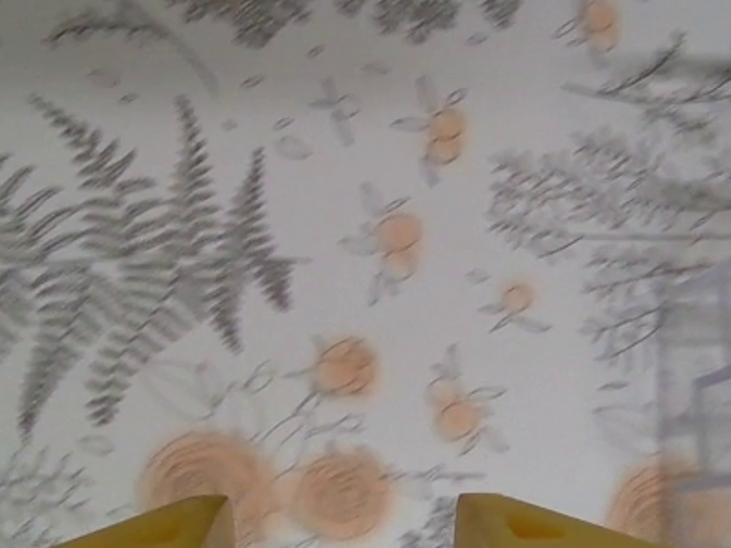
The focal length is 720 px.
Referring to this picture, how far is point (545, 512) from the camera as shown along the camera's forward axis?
0.085m

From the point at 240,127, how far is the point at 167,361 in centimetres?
7.4

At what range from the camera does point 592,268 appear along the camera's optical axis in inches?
9.07

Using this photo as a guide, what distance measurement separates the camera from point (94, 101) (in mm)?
208

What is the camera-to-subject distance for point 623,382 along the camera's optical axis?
23.2cm

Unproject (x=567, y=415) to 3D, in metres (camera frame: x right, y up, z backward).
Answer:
(0.064, -0.045, -0.230)

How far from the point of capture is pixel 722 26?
0.235 m

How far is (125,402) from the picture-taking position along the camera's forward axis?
21.1cm

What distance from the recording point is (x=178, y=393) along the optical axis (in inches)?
8.38

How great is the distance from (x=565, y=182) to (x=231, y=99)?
10.7 centimetres

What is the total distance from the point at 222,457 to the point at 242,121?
0.102m

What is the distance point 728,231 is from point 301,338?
0.469 ft

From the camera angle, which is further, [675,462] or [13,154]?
[675,462]

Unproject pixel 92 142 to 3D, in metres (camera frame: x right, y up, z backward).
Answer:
(-0.082, 0.039, -0.208)

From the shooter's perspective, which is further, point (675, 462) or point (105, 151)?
point (675, 462)

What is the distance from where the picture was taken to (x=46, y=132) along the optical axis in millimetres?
207

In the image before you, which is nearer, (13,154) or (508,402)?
(13,154)

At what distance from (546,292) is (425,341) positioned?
0.042m

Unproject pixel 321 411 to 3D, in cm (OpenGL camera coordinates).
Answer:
(-1.4, -4.2, -21.9)

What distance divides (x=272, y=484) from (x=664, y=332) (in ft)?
0.438

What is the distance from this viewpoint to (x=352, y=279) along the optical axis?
22.0 centimetres
